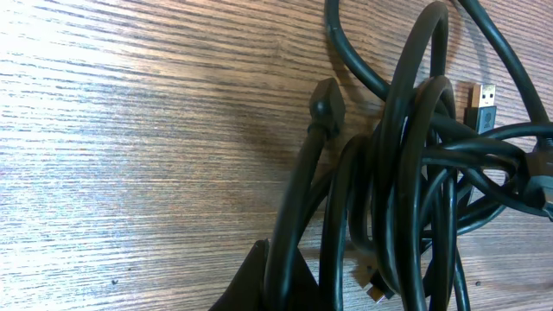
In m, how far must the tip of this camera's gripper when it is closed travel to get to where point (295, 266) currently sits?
0.023

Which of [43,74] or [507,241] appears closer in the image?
[43,74]

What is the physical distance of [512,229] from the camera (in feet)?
0.645

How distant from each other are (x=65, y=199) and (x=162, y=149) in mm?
38

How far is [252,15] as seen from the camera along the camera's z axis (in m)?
0.109

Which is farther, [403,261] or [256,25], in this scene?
[256,25]

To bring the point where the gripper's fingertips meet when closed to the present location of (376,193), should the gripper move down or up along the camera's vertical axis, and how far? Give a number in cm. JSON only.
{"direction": "up", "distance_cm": 2.1}

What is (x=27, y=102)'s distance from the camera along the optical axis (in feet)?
0.299

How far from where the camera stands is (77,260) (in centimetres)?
10.6

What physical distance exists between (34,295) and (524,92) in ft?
0.775

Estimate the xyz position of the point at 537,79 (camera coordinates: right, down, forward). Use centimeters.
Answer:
(16.2, -4.8, 17.3)

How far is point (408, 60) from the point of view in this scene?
0.087 metres

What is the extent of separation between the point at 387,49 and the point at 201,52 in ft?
0.282

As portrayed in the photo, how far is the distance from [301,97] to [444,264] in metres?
0.089

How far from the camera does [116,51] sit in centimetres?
9.7

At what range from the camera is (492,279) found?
0.659ft

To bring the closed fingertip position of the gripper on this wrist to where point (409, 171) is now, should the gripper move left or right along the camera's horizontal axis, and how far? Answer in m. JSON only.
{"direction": "right", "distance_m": 0.039}

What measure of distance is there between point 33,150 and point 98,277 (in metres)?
0.054

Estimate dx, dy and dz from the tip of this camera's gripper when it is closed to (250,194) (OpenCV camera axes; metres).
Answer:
(-0.011, -0.017, 0.029)

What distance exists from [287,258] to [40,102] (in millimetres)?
95

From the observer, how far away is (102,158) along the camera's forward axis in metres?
0.102

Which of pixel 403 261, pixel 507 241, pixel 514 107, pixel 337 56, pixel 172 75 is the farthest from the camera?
pixel 507 241

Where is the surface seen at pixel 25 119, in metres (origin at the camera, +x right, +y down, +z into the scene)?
(-0.083, -0.012, 0.092)

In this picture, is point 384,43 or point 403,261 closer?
point 403,261

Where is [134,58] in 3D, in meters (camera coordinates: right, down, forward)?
(-0.051, -0.035, 0.099)

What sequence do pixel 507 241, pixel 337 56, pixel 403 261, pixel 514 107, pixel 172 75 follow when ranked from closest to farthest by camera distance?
pixel 403 261 → pixel 172 75 → pixel 337 56 → pixel 514 107 → pixel 507 241

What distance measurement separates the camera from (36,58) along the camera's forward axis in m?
0.090
